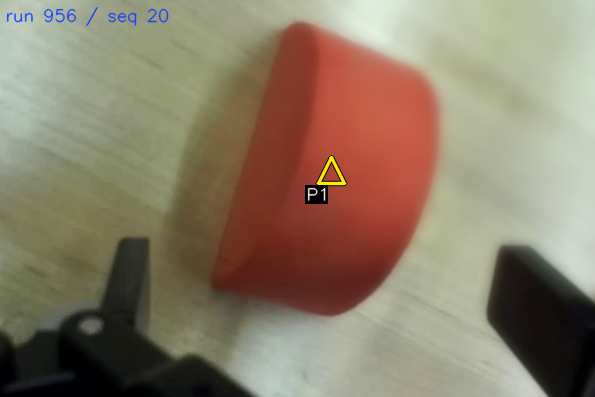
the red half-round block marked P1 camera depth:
150 mm.
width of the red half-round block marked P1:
53 mm.
